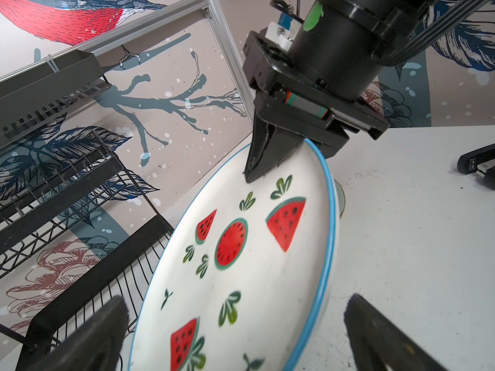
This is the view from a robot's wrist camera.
- the watermelon-print white plate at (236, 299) depth along approach from the jaw tips: 3 cm
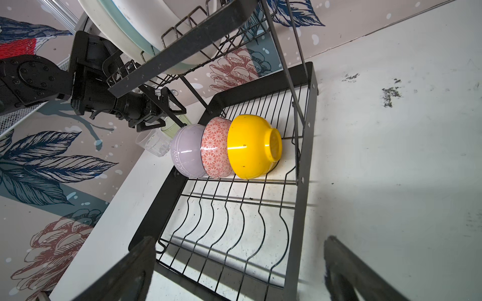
- the pink-patterned bowl at (215, 158) depth along approach from the jaw tips: 19 cm
